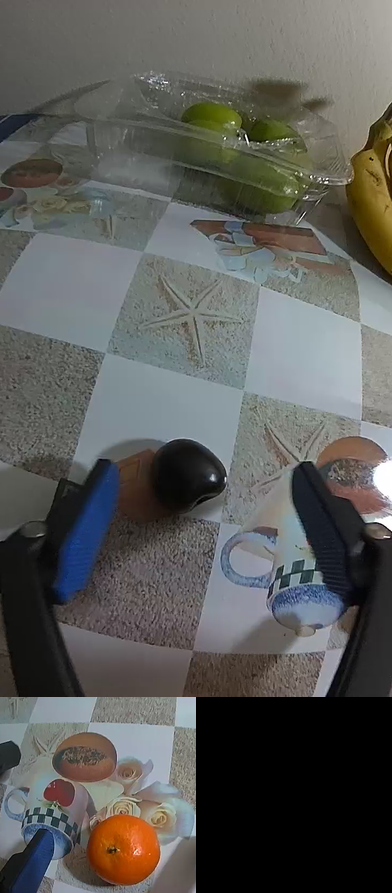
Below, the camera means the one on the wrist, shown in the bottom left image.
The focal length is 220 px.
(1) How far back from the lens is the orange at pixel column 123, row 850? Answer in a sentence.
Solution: From the lens, the orange at pixel column 123, row 850 is about 10.0 centimetres away.
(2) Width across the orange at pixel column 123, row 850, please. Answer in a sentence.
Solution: A grasp on the orange at pixel column 123, row 850 requires a jaw opening of about 3.8 centimetres.
